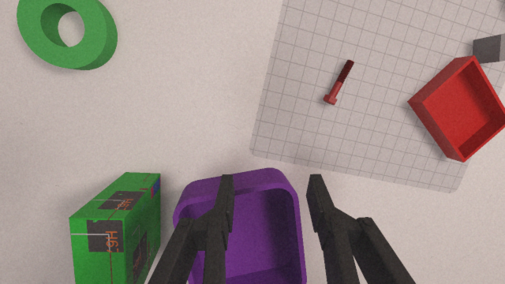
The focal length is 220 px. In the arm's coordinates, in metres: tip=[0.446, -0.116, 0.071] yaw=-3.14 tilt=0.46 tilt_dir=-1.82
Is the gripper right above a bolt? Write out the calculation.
Bolt: pixel (338, 83)
Spot straight below the gripper: (254, 150)
Offset right in the picture ≈ 0.084 m
Offset up in the picture ≈ 0.068 m
Picture right, in the arm's axes = (cos(yaw), sin(yaw)) = (cos(-3.14), sin(-3.14)) = (-1.000, -0.002)
Picture up, in the arm's axes = (-sin(yaw), cos(yaw)) = (0.002, -1.000)
Move = offset right × picture right + offset up × picture up = 0.084 × (-1.000, -0.002) + 0.068 × (0.002, -1.000) = (-0.084, -0.068) m
New position = tip + move = (0.446, -0.116) + (-0.084, -0.068) = (0.362, -0.184) m
Distance to move = √((-0.084)² + (-0.068)²) = 0.108 m
Lined up (within 0.02 m)? 0.108 ≥ 0.02, so no
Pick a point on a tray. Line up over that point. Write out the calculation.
Tray: pixel (255, 229)
Spot straight below the gripper: (254, 150)
Offset right in the picture ≈ 0.000 m
Offset up in the picture ≈ -0.093 m
Picture right, in the arm's axes = (cos(yaw), sin(yaw)) = (cos(-3.14), sin(-3.14)) = (-1.000, -0.002)
Picture up, in the arm's axes = (-sin(yaw), cos(yaw)) = (0.002, -1.000)
Move = offset right × picture right + offset up × picture up = 0.000 × (-1.000, -0.002) + (-0.093) × (0.002, -1.000) = (0.000, 0.093) m
New position = tip + move = (0.446, -0.116) + (0.000, 0.093) = (0.446, -0.023) m
Distance to move = √(0.000² + 0.093²) = 0.093 m
Lined up before moving (within 0.02 m)? 0.093 ≥ 0.02, so no
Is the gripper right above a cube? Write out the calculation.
Cube: pixel (489, 49)
Spot straight below the gripper: (254, 150)
Offset right in the picture ≈ 0.236 m
Offset up in the picture ≈ 0.100 m
Picture right, in the arm's axes = (cos(yaw), sin(yaw)) = (cos(-3.14), sin(-3.14)) = (-1.000, -0.002)
Picture up, in the arm's axes = (-sin(yaw), cos(yaw)) = (0.002, -1.000)
Move = offset right × picture right + offset up × picture up = 0.236 × (-1.000, -0.002) + 0.100 × (0.002, -1.000) = (-0.236, -0.100) m
New position = tip + move = (0.446, -0.116) + (-0.236, -0.100) = (0.210, -0.216) m
Distance to move = √((-0.236)² + (-0.100)²) = 0.256 m
Lined up (within 0.02 m)? 0.256 ≥ 0.02, so no
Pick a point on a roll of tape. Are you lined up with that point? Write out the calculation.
Roll of tape: pixel (49, 39)
Spot straight below the gripper: (254, 150)
Offset right in the picture ≈ -0.167 m
Offset up in the picture ≈ 0.103 m
Picture right, in the arm's axes = (cos(yaw), sin(yaw)) = (cos(-3.14), sin(-3.14)) = (-1.000, -0.002)
Picture up, in the arm's axes = (-sin(yaw), cos(yaw)) = (0.002, -1.000)
Move = offset right × picture right + offset up × picture up = -0.167 × (-1.000, -0.002) + 0.103 × (0.002, -1.000) = (0.167, -0.103) m
New position = tip + move = (0.446, -0.116) + (0.167, -0.103) = (0.613, -0.219) m
Distance to move = √(0.167² + (-0.103)²) = 0.196 m
Lined up (within 0.02 m)? 0.196 ≥ 0.02, so no
